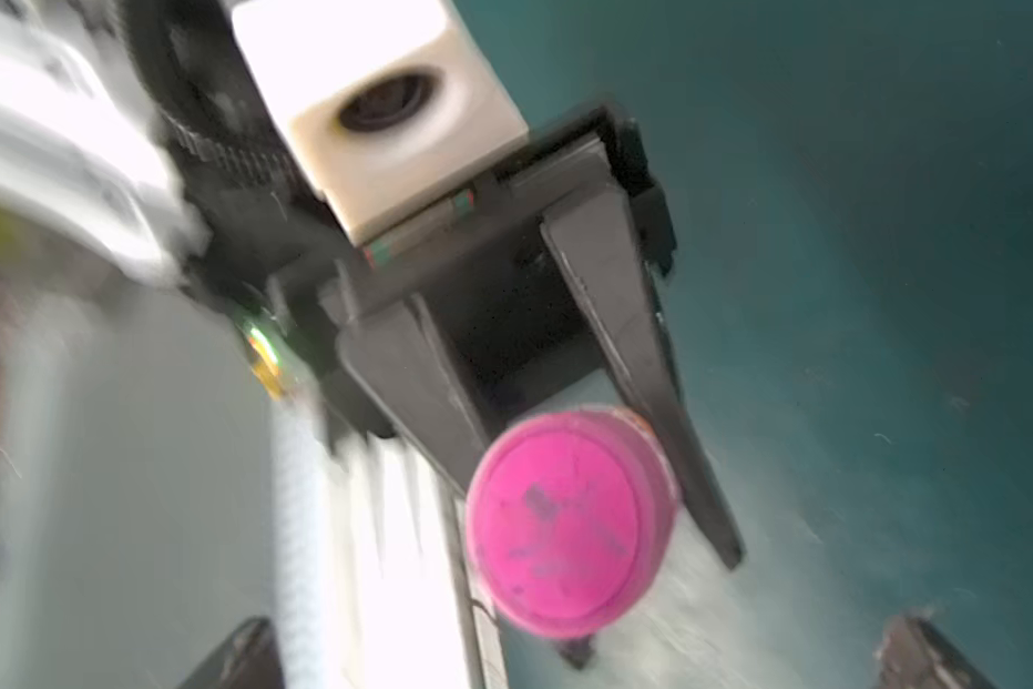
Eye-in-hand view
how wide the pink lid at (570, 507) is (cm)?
4 centimetres
